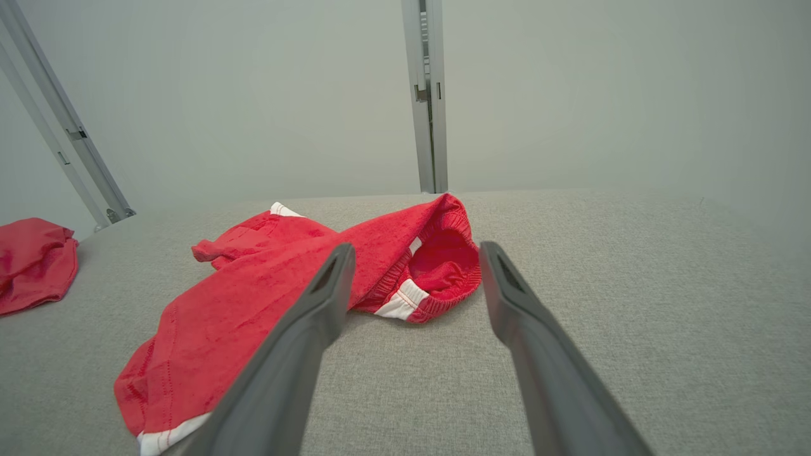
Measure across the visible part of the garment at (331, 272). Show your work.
Physical size ≈ 33.0 cm
Edges: (119, 377), (463, 207)
Size in the image = √((463 - 119)² + (377 - 207)²) = 384 px
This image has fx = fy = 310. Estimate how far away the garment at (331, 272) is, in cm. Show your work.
Distance from the camera = focal length × physical size / size in the image = 310 × 33.0 / 384 = 26.6 cm
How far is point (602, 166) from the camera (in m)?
0.727
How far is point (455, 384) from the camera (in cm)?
22.3
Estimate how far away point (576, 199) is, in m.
0.445
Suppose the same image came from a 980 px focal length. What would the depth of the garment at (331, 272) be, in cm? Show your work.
Distance from the camera = focal length × physical size / size in the image = 980 × 33.0 / 384 = 84.2 cm
